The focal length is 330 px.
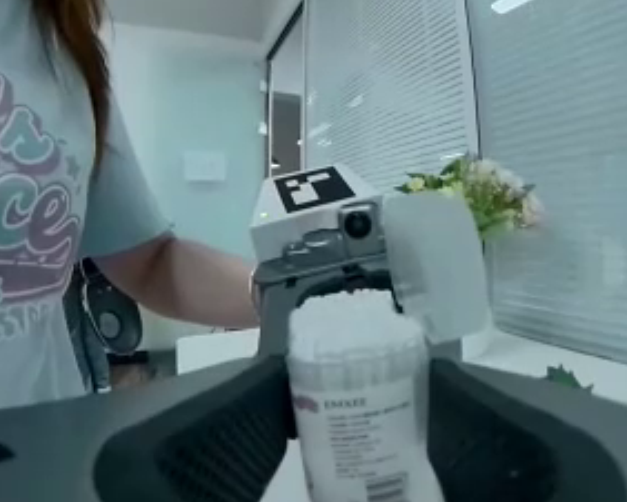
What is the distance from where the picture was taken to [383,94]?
39.99 inches

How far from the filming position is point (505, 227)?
1.641ft

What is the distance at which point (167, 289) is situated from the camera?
0.36 m

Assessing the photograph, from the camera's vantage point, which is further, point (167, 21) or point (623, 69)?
point (167, 21)

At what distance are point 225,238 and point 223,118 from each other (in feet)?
3.05

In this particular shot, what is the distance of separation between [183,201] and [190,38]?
1315mm

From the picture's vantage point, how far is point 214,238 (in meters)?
2.55

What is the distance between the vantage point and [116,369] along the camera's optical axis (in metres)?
2.40

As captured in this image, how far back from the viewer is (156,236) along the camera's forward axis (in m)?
0.36

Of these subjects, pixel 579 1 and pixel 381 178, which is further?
pixel 381 178

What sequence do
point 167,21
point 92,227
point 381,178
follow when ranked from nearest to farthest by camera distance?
1. point 92,227
2. point 381,178
3. point 167,21

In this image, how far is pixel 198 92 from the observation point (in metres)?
2.39

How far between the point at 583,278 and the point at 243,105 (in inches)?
100.17

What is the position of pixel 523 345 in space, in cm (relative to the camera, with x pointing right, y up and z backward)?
(39.0, -19.2, -56.4)

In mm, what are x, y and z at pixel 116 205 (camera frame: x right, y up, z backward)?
(-208, 42, -332)

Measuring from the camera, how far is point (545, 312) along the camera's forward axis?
0.57 m

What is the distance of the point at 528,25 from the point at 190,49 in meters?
2.59

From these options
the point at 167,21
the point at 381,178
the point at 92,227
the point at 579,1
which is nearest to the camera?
the point at 92,227

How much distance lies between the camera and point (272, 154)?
2.48 metres

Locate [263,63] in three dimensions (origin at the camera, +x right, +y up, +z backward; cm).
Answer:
(-44.1, 151.4, -247.1)

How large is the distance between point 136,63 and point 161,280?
2.69m

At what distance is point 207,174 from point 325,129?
1.33m

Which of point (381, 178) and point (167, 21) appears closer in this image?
point (381, 178)
